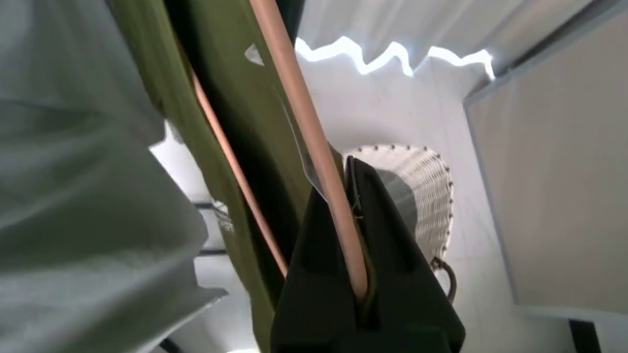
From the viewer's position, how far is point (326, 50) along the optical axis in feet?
4.364

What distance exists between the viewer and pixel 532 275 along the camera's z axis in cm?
112.9

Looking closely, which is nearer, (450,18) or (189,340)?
(189,340)

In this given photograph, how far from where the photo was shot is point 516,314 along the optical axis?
3.901ft

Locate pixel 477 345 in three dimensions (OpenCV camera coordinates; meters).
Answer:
(0.571, 0.587, 1.136)

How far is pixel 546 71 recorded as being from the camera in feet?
3.474

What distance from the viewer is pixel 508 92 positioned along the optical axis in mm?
1189

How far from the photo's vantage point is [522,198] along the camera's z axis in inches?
45.23

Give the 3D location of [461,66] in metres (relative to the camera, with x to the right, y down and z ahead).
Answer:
(0.638, -0.475, 1.421)

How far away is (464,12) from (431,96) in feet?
1.106

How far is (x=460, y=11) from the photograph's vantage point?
110.6 cm

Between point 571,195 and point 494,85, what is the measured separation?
492 millimetres

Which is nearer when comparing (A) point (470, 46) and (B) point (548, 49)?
(B) point (548, 49)

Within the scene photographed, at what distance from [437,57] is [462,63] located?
0.406ft

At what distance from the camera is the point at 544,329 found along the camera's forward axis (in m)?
1.197

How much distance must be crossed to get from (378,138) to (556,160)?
580mm

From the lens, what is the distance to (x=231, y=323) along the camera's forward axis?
993 mm

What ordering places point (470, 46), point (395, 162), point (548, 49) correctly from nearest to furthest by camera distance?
1. point (395, 162)
2. point (548, 49)
3. point (470, 46)

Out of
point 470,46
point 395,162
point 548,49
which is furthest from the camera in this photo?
point 470,46

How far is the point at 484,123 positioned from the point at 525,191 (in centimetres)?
31.3

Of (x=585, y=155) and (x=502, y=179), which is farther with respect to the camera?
(x=502, y=179)

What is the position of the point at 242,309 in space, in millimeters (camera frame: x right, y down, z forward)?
(-217, 405, 1014)

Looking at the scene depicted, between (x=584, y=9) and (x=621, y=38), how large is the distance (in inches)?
11.65
